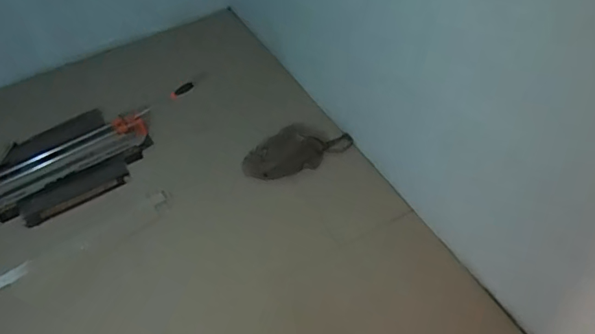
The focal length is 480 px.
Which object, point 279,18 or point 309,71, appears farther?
point 279,18

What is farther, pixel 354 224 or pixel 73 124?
pixel 73 124

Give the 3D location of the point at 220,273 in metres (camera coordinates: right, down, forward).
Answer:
(-0.241, 0.332, 1.504)

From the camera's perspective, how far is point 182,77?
210.9 centimetres

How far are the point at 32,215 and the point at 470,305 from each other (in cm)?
148.0

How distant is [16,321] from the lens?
4.690ft

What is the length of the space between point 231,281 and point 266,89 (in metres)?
0.878

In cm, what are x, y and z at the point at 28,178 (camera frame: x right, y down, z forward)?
(-99.7, 4.5, 179.1)

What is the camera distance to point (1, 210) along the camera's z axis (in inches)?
68.81

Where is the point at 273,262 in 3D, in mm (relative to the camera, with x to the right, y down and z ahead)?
(-75, 296, 1495)

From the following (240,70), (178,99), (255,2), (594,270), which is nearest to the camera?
(594,270)

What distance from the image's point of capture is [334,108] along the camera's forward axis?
1887 millimetres

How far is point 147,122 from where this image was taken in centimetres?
192.3

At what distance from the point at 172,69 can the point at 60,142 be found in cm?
56.0

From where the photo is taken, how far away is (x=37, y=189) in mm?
1785

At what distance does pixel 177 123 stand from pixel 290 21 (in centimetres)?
71.5

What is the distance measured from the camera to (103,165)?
6.071 feet

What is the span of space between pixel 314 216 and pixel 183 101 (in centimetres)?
75.7

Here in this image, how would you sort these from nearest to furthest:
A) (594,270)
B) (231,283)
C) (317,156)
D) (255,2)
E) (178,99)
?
(594,270)
(231,283)
(317,156)
(178,99)
(255,2)

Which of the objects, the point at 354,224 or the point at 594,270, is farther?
the point at 354,224

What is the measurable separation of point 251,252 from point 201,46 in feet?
3.791

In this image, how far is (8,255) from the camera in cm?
157.6

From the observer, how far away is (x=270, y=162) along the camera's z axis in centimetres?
175.9
